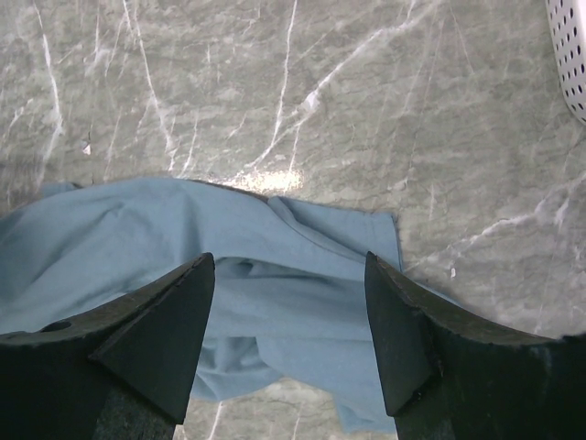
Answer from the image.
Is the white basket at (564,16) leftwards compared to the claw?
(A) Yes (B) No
(B)
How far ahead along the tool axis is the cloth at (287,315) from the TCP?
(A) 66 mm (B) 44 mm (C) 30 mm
(C)
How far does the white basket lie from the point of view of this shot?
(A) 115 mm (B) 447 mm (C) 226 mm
(C)
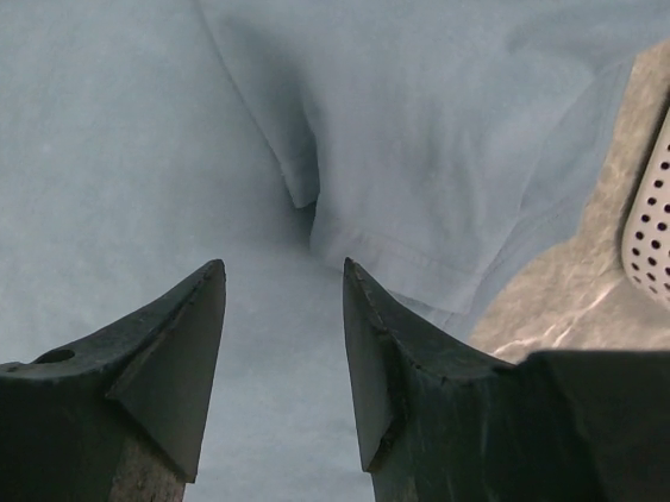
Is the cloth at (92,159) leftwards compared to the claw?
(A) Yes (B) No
(A)
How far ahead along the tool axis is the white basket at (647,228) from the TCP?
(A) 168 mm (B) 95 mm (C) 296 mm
(B)
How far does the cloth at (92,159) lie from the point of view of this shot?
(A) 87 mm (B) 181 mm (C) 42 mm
(B)
